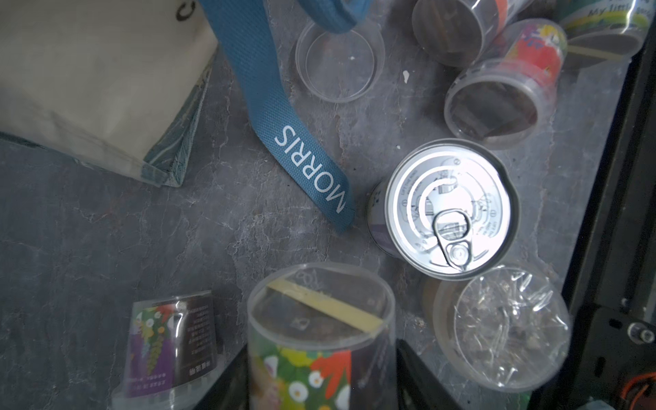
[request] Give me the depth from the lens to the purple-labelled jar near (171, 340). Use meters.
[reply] The purple-labelled jar near (171, 340) is at a depth of 0.165 m.
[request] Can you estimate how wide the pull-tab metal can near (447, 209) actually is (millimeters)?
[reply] The pull-tab metal can near (447, 209) has a width of 75 mm.
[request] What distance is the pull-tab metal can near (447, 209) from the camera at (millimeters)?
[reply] From the viewpoint of this photo, the pull-tab metal can near (447, 209) is 135 mm away.
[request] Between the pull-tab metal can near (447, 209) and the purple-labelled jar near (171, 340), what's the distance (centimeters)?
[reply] The pull-tab metal can near (447, 209) and the purple-labelled jar near (171, 340) sit about 20.5 cm from each other.
